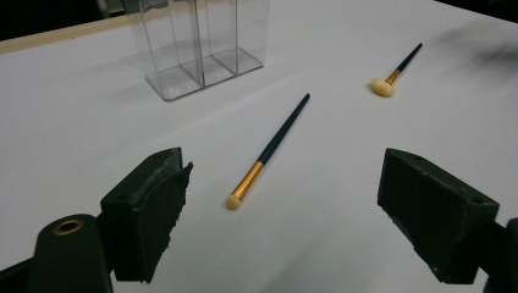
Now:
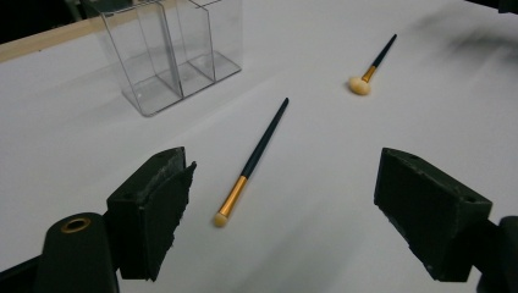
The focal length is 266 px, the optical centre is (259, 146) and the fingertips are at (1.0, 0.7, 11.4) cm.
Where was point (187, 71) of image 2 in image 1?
[210, 64]
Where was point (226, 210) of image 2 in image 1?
[240, 193]
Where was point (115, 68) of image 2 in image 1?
[143, 57]
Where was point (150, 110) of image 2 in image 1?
[172, 96]
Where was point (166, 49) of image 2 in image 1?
[194, 43]
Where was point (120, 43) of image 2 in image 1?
[152, 35]
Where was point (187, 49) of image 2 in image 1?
[212, 44]
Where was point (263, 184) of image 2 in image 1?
[277, 176]
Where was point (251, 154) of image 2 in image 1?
[268, 143]
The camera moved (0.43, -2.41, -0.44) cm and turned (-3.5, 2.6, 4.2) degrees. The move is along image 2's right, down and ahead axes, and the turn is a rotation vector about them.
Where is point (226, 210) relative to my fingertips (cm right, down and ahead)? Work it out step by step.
Same point in image 1: (240, 193)
Lens distortion: small
Corrected for the turn = (240, 193) rotated by (3.5, -2.6, -4.2) degrees = (231, 178)
Parallax in y = 178 - 210 = -32 px
Pixels from centre = 178 - 146 = 32 px
Depth = (focal length × move down - pixels from centre × move ahead) / parallax = (266 × (-2.41) - 32 × (-0.44)) / (-32) = (-641.06 - (-14.08)) / (-32) = -626.98 / (-32) = 19.6 cm
Right of the camera = (x - centre x) × depth / focal length = (226 - 259) × 19.6 / 266 = -2.4 cm
Down from the camera = (y - centre y) × depth / focal length = (210 - 146) × 19.6 / 266 = 4.7 cm
From the fingertips = (right, down, depth) - fingertips = (-2.4, 4.7, 19.6) - (1.0, 0.7, 11.4) = (-3.4, 4.0, 8.2) cm
Between the fingers? no
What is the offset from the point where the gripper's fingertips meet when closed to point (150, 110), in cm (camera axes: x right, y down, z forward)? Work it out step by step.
Same point in image 1: (172, 96)
Lens distortion: small
Corrected for the turn = (172, 96) rotated by (3.5, -2.6, -4.2) degrees = (153, 85)
Parallax in y = 85 - 110 = -25 px
Pixels from centre = 85 - 146 = -61 px
Depth = (focal length × move down - pixels from centre × move ahead) / parallax = (266 × (-2.41) - (-61) × (-0.44)) / (-25) = (-641.06 - 26.84) / (-25) = -667.9 / (-25) = 26.7 cm
Right of the camera = (x - centre x) × depth / focal length = (150 - 259) × 26.7 / 266 = -10.9 cm
Down from the camera = (y - centre y) × depth / focal length = (110 - 146) × 26.7 / 266 = -3.6 cm
From the fingertips = (right, down, depth) - fingertips = (-10.9, -3.6, 26.7) - (1.0, 0.7, 11.4) = (-11.9, -4.3, 15.3) cm
Between the fingers? no
